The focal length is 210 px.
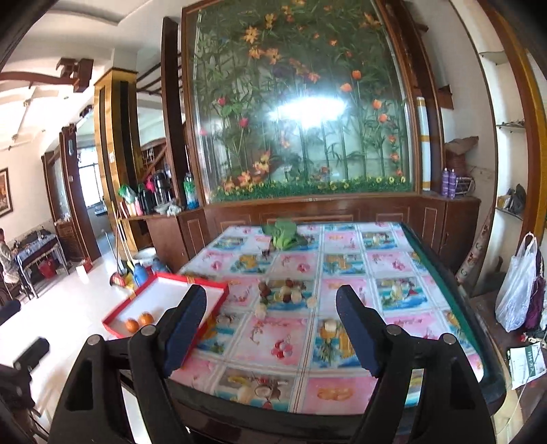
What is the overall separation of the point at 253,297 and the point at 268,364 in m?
0.206

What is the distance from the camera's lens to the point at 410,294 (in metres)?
0.395

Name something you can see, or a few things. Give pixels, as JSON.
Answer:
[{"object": "white plastic bag", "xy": [516, 287]}, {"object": "glass flower panel", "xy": [301, 120]}, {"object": "tray", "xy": [219, 290]}]

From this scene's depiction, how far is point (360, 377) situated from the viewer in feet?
0.797

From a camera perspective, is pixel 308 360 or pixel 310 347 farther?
pixel 310 347

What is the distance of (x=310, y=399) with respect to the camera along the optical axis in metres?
0.226

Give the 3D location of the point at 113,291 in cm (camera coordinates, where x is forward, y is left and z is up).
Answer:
(180.1, 176.1, -67.4)

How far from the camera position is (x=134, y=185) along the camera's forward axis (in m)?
1.924

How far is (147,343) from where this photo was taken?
0.062m

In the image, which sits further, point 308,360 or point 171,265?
point 171,265

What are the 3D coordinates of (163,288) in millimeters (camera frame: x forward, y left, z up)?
(528, 305, -165)

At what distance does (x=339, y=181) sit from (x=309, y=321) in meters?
1.284

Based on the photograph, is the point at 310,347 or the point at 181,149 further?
the point at 181,149

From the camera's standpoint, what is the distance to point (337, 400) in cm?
21.5

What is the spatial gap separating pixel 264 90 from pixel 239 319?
153.3 centimetres

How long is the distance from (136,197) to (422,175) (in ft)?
8.073

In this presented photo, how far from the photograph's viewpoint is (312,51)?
1122 millimetres

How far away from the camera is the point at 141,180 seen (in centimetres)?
198.7
